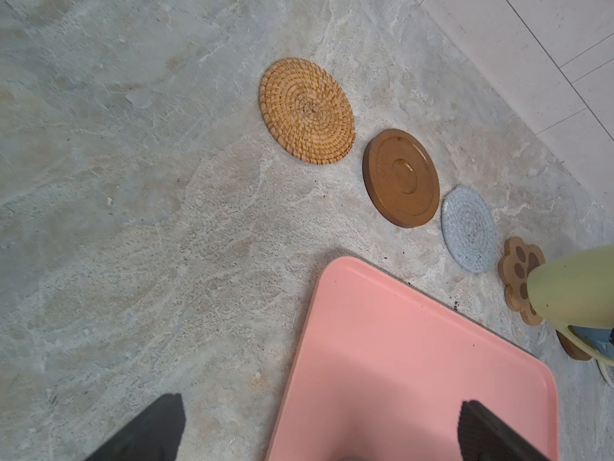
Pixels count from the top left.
Of the wooden disc and the light green mug, the fingertips are closer to the wooden disc.
The approach-axis offset between the TCP and the pink tray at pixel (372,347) is 14.7 centimetres.
Seen from the wrist camera, the blue-grey crochet coaster at pixel (468,229) is offset from the fingertips by 19.4 centimetres right.
Seen from the camera, the blue-grey crochet coaster at pixel (468,229) lies at a depth of 38.7 centimetres.
Along where the gripper points, the separation between its tips and the brown paw coaster at pixel (520,268) is 29.9 centimetres.
With respect to the gripper tips, the lateral displacement of the brown paw coaster at pixel (520,268) is 28.8 centimetres right.
In the photo, the pink tray is found to the right of the gripper.
